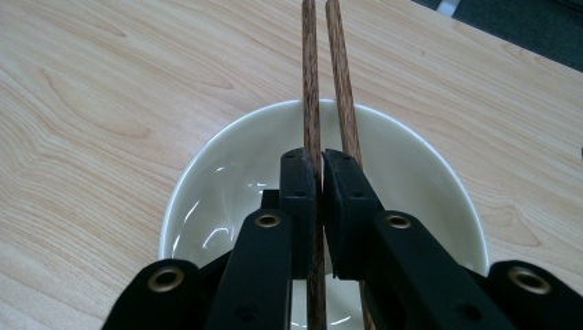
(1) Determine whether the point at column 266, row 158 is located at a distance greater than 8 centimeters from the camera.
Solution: Yes
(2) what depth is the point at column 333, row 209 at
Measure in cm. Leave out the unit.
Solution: 8.3
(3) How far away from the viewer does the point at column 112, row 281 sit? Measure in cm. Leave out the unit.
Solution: 16.0
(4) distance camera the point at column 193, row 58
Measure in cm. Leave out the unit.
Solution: 23.0
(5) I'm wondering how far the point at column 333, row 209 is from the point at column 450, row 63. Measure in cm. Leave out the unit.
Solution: 22.9
